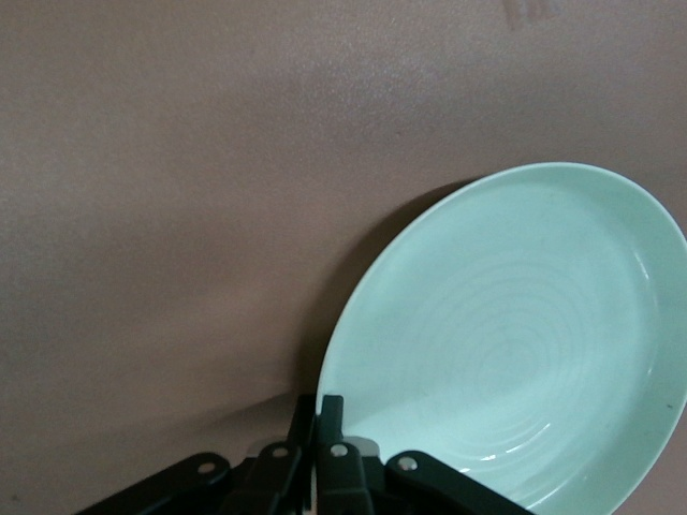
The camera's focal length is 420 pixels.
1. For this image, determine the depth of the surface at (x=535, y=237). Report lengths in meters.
0.17 meters
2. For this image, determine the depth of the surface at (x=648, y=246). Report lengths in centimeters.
18 centimeters
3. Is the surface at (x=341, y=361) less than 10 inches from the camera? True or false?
True
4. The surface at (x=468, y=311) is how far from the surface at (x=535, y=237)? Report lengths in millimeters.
41 millimeters
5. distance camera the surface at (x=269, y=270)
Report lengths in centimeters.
15 centimeters
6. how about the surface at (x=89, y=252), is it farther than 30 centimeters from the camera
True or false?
False
